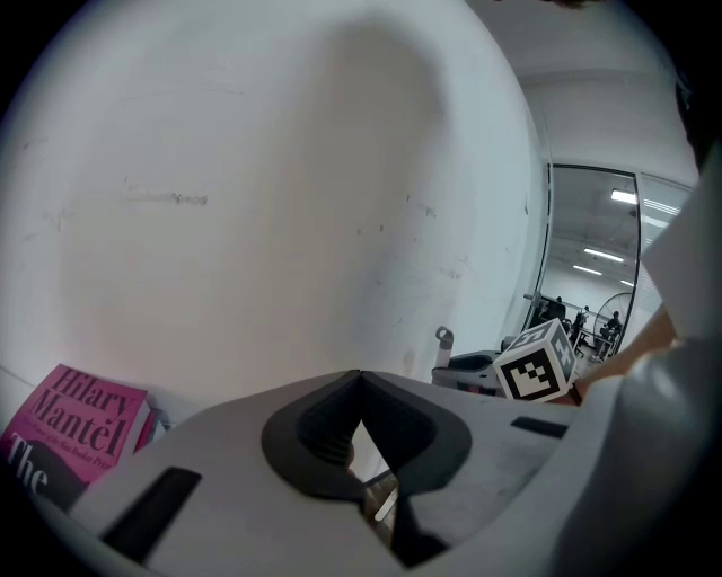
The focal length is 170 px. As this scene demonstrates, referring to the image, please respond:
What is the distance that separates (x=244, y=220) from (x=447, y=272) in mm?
308

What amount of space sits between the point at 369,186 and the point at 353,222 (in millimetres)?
45

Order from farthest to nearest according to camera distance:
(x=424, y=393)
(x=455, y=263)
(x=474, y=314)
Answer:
(x=474, y=314) > (x=455, y=263) > (x=424, y=393)

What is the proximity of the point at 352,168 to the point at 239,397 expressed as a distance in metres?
0.282

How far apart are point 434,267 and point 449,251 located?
4.9 cm

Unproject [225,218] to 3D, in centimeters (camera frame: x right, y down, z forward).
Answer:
(-11.0, -5.7, 11.0)

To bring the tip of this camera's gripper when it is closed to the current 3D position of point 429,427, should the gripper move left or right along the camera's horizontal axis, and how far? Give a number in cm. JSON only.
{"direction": "right", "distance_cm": 1.8}

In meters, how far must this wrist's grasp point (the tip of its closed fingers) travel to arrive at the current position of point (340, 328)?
0.097

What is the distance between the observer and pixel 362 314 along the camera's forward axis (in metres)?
0.213

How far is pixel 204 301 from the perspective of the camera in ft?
0.384

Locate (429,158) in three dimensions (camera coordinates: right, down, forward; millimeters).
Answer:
(97, -187, 200)

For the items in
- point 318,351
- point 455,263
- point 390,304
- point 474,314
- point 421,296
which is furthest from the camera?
point 474,314

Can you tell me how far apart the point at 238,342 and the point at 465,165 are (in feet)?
1.430

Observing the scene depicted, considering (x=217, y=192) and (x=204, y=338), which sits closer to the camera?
(x=217, y=192)

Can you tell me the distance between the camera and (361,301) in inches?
8.11

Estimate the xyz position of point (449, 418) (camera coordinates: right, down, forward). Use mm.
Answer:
(34, 50, 51)

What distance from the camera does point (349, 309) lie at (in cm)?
20.0

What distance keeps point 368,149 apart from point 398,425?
23.3cm

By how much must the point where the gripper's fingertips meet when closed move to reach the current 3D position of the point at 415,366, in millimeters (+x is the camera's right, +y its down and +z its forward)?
(105, 111, 218)

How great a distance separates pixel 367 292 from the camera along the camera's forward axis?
0.207 m

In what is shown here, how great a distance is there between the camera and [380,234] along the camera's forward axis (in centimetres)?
19.4

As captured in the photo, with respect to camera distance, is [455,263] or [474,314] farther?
[474,314]

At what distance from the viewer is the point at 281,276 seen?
14.9cm

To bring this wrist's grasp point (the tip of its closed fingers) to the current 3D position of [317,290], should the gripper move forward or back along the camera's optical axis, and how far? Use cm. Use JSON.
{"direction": "forward", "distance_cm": 6.2}

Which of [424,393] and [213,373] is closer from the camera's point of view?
[424,393]

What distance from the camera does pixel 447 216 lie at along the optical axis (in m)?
0.252

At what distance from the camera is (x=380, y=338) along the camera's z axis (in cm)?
24.4
